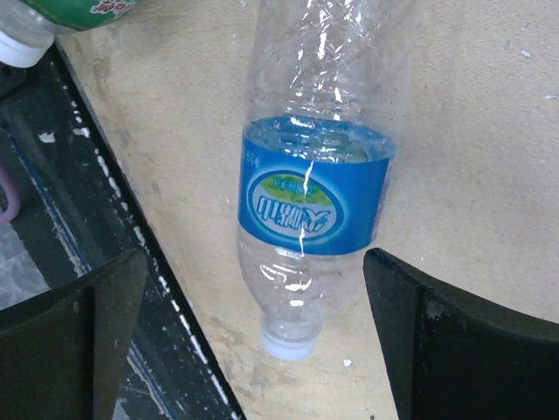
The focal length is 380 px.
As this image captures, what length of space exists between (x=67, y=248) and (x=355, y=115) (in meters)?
0.22

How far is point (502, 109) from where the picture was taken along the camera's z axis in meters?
0.16

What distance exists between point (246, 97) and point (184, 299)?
15.0 centimetres

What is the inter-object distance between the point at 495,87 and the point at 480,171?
0.04 m

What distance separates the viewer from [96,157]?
0.761 feet

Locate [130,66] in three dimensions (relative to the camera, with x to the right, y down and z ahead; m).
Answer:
(-0.083, -0.079, 0.204)

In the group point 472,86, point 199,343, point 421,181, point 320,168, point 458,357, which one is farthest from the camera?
point 199,343

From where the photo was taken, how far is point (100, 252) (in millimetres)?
261

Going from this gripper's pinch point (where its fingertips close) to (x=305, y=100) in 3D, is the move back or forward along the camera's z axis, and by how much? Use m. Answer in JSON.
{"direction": "forward", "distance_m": 0.030}

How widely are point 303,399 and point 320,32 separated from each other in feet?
0.77

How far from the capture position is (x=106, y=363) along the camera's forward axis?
10.8cm

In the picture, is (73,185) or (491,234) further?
(73,185)

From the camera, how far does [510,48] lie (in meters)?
0.15

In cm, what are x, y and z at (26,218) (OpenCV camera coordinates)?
(-18.7, 0.6, 26.6)

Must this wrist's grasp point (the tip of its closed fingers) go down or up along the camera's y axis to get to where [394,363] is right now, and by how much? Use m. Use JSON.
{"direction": "down", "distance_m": 0.030}

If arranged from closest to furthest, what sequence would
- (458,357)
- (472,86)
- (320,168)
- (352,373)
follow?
(458,357)
(320,168)
(472,86)
(352,373)

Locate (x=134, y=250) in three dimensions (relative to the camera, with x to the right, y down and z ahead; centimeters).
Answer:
(-5.5, 1.5, 13.9)

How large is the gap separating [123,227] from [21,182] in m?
0.08

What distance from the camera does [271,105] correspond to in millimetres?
182

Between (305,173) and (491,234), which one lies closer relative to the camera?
(305,173)

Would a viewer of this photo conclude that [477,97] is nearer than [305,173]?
No

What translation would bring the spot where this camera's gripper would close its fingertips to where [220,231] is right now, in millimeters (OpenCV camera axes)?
(-26, -5, 80)

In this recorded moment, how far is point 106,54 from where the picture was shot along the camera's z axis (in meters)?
0.20

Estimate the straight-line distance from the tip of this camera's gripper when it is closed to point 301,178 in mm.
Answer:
37

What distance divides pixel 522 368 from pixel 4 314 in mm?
104

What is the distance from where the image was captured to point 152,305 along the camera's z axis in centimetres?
27.0

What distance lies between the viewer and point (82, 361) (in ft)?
0.30
